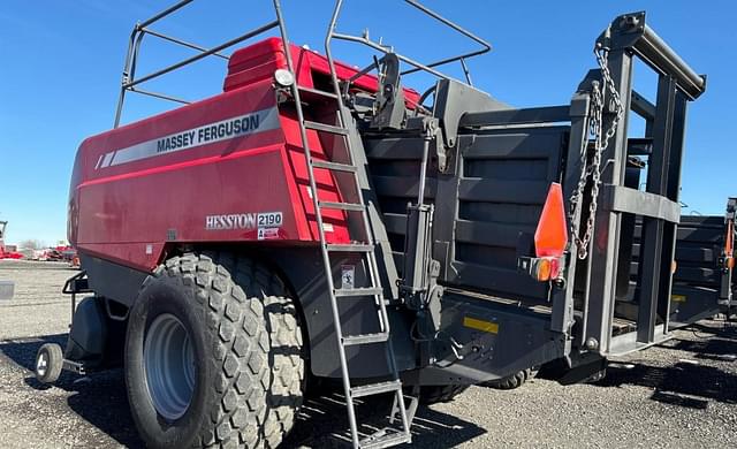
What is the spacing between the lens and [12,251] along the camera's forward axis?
120 ft

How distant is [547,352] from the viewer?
3.03 m

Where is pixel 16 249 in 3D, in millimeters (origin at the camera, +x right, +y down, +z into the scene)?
(-21965, 1546, 38375)

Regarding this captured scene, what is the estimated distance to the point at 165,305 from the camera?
12.8 ft

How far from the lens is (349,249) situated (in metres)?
3.44

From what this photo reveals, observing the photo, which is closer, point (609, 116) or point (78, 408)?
point (609, 116)

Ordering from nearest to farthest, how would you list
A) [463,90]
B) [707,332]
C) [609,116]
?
1. [609,116]
2. [463,90]
3. [707,332]

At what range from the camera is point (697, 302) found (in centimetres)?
626

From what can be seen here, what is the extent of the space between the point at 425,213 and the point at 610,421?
2.94 m

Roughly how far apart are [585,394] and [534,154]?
365cm

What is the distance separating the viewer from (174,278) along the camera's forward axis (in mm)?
3867

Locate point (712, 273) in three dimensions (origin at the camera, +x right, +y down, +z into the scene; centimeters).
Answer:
(384, 55, 687)

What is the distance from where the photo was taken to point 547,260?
2.84 meters

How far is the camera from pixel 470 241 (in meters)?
3.40

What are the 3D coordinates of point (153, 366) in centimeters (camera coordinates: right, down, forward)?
(-145, 96, 416)

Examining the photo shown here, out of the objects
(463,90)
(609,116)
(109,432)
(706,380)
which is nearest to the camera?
(609,116)

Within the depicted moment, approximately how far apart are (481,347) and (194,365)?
176 centimetres

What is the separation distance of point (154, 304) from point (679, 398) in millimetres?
5013

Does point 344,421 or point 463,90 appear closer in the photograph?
point 463,90

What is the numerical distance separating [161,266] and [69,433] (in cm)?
144

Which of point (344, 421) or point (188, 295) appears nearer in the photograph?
point (188, 295)

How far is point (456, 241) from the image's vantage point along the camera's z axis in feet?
11.4

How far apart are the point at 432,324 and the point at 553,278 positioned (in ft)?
2.75
